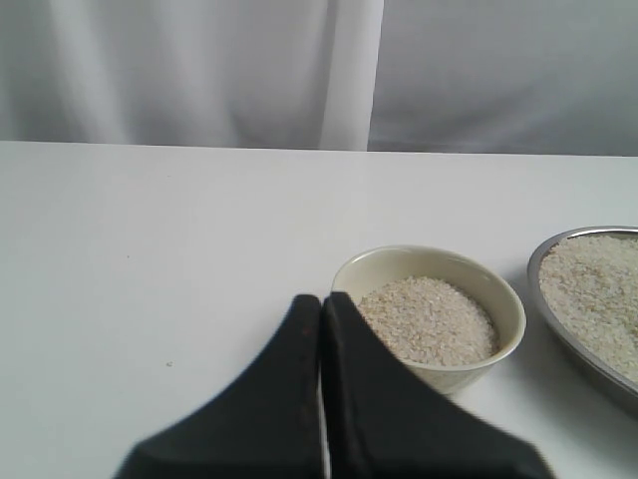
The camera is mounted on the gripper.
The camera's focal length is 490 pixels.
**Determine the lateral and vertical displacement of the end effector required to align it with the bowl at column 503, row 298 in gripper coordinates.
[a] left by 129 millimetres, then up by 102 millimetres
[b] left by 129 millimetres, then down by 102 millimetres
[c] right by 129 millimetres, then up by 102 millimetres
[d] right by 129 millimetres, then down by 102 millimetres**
[d]

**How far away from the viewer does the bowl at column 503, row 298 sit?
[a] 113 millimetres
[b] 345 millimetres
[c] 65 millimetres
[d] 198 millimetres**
[b]

